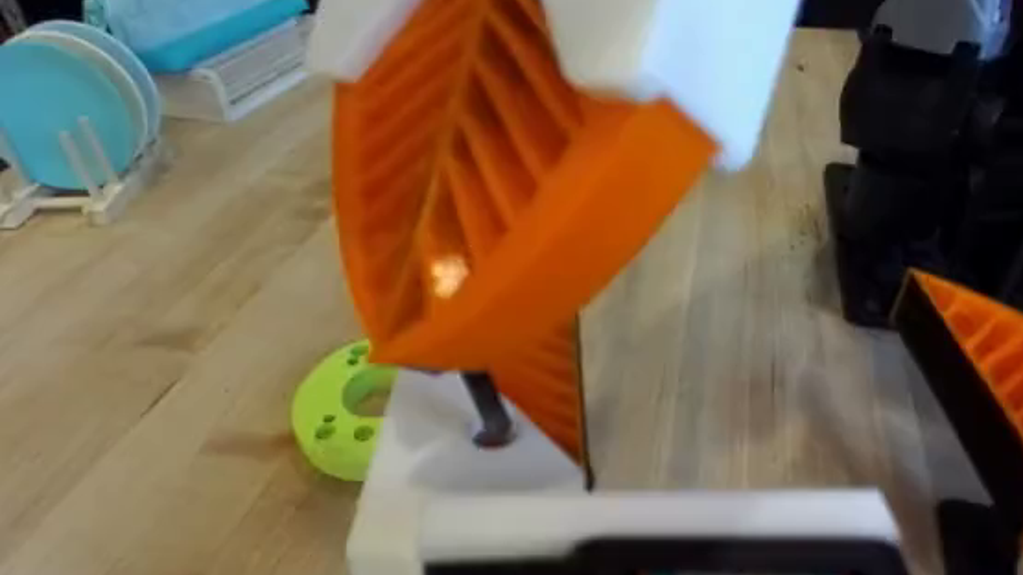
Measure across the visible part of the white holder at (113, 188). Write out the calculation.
Real size ≈ 7.4 cm
Opposite edges: (81, 117), (85, 214)
Apparent size = √((85 − 81)² + (214 − 117)²) = 97 px
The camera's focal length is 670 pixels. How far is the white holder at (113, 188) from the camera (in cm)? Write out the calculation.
Distance from the camera = focal length × real size / apparent size = 670 × 7.4 / 97 = 51.1 cm
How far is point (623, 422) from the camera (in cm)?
35.9
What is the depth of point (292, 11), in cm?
74.0
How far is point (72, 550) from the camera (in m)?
0.302
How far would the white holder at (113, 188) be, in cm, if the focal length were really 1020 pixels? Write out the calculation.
Distance from the camera = focal length × real size / apparent size = 1020 × 7.4 / 97 = 77.8 cm
